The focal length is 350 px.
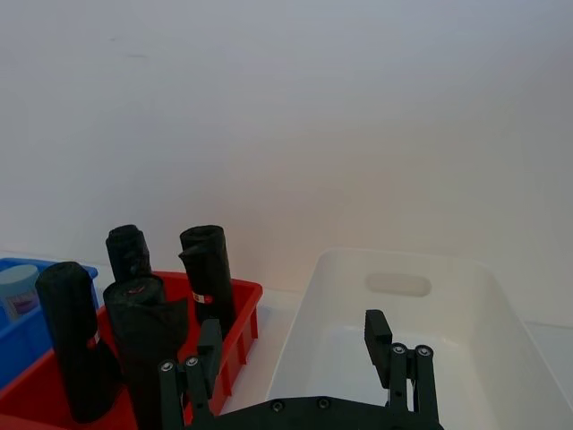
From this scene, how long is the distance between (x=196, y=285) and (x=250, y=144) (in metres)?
0.205

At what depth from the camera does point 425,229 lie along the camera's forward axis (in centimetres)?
46.3

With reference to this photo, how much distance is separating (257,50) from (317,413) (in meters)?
0.417

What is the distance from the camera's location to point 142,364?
0.945 feet

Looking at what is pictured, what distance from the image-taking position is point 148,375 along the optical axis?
29.4cm

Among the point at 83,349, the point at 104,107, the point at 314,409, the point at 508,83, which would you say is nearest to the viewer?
the point at 314,409

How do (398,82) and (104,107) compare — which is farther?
(104,107)

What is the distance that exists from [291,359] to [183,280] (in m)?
0.220

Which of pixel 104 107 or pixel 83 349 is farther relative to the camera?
pixel 104 107

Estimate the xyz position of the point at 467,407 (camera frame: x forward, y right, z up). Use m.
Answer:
(0.351, 0.184, -0.193)

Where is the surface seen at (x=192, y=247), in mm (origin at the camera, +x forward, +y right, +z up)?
(365, -95, -33)

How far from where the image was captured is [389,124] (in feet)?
1.386

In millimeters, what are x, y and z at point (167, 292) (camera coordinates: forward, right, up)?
(487, -162, -107)

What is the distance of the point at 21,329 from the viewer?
0.394 meters

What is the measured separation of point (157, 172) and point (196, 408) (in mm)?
469

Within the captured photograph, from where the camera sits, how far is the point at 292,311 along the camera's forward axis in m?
0.516

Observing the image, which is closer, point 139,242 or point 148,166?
point 139,242

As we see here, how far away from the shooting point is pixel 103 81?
0.505 meters

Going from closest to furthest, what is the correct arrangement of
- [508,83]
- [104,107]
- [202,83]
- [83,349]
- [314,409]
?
[314,409] → [83,349] → [508,83] → [202,83] → [104,107]

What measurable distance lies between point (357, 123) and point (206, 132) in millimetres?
208

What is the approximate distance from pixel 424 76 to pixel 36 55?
0.543 meters

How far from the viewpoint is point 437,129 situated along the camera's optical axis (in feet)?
1.345

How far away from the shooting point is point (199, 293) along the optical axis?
0.390 m
